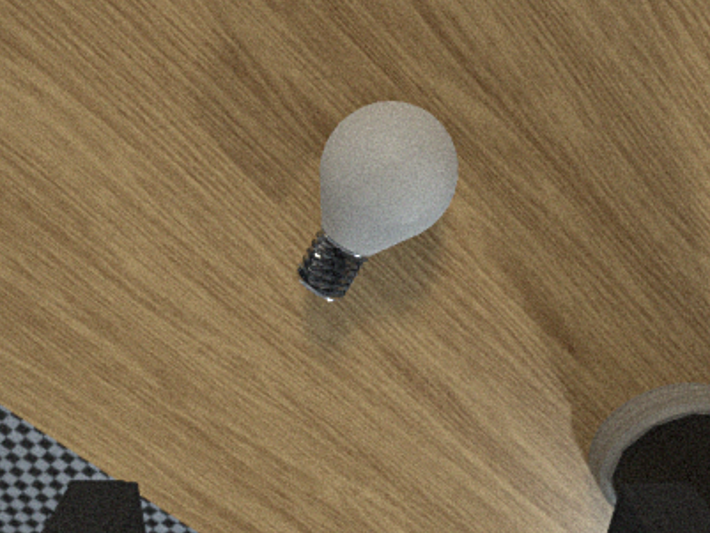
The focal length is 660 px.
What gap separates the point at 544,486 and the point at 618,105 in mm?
224

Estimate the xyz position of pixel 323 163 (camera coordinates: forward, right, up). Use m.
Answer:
(0.269, -0.013, 0.041)

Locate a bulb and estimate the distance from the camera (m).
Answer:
(376, 190), 0.254 m

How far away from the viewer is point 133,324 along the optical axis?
0.334 m

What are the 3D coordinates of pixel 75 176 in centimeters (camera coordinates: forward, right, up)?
(29.9, -12.9, 4.2)

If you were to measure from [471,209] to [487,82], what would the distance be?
5.8 cm

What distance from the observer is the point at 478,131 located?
0.304m

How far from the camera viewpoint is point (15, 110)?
0.284m

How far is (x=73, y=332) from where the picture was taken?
13.13 inches

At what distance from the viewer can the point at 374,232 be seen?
0.877 feet

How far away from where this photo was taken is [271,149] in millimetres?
300

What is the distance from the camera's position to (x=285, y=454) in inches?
14.88

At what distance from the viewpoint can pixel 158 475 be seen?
37.9 cm
